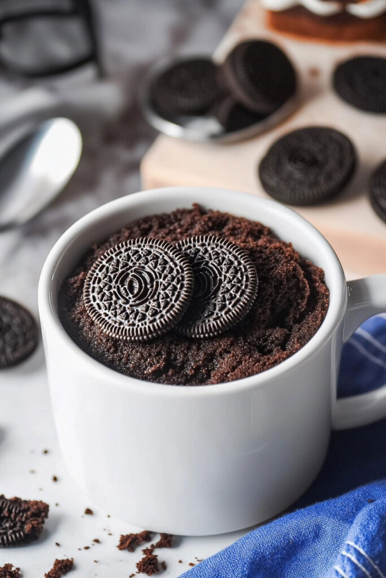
The oreo cookie at x=139, y=289 is roughly 1.7 in across.
Regardless of how they appear in the image, the bigger of the cake crumb at x=134, y=540 and the stack of oreo cookies at x=169, y=287 is the stack of oreo cookies.
The picture puts the cake crumb at x=134, y=540 at a depth of 18.6 in.
From the chocolate mug cake at x=178, y=345 to the cake crumb at x=134, y=540 it is 3.9 in.
